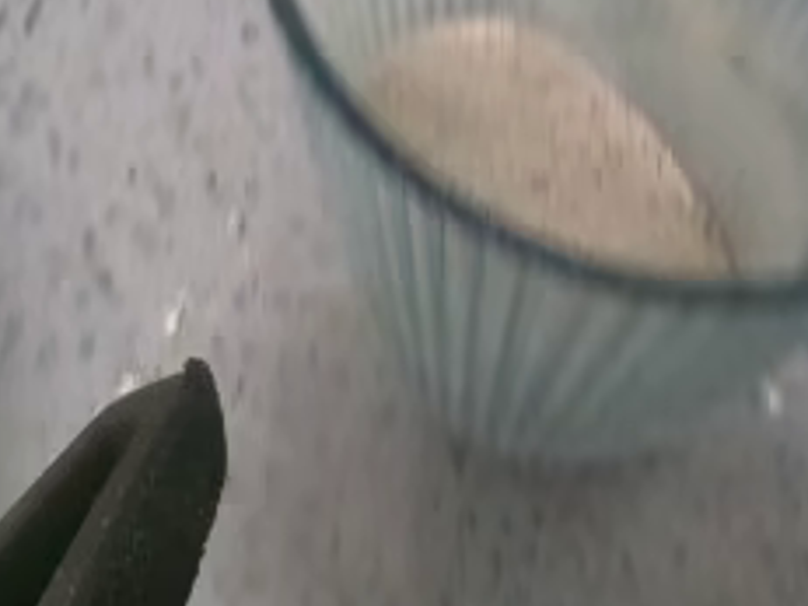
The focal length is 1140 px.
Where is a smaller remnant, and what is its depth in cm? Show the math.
Position in the image: (547, 141)
Opposite edges: (404, 46), (727, 262)
Size in pixels = sqrt((727 - 404)**2 + (262 - 46)**2) = 389 px
True size ~ 7.2 cm
Distance from the camera = focal length * true size / size in pixels = 1140 * 7.2 / 389 = 21.1 cm
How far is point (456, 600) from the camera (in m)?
0.196
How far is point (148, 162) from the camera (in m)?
0.205
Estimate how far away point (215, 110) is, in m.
0.209
